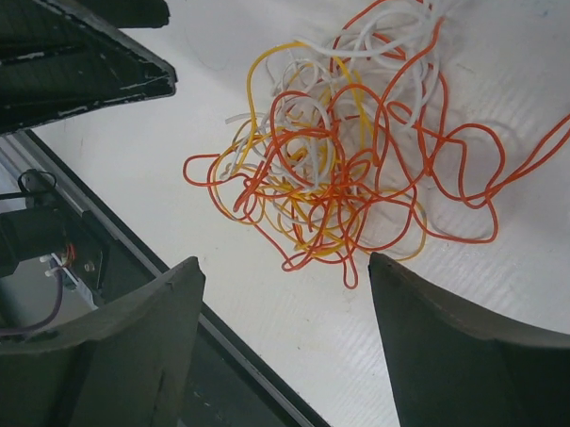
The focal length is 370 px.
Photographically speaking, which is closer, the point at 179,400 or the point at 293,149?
the point at 179,400

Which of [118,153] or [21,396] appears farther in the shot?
[118,153]

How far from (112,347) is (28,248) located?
45.2cm

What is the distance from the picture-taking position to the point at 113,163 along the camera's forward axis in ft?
1.288

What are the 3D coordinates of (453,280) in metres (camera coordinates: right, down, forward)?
(0.099, 0.039, 0.213)

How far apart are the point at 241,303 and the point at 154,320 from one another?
0.761ft

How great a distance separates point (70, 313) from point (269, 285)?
15.52 inches

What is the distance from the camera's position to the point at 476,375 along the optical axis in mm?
64

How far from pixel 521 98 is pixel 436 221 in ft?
0.246

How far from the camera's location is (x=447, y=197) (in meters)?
0.205

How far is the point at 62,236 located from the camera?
0.464 m

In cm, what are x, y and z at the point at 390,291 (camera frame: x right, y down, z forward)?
(3.4, 2.6, 11.9)

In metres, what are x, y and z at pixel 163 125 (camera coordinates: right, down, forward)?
(-0.110, -0.079, 0.331)

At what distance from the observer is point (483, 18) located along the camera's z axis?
0.181 meters

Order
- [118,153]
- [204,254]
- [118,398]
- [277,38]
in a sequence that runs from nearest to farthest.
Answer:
1. [118,398]
2. [277,38]
3. [204,254]
4. [118,153]

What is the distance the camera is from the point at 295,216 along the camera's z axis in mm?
265

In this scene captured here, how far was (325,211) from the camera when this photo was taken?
0.781 ft

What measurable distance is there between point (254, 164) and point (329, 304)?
11.8 cm

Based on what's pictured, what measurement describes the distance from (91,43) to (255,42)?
0.145 m

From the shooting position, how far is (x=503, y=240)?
0.194 meters

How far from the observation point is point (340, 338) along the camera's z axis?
267 millimetres

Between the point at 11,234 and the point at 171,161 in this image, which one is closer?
the point at 171,161

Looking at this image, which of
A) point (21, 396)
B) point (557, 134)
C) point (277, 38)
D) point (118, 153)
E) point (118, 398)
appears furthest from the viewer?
point (118, 153)
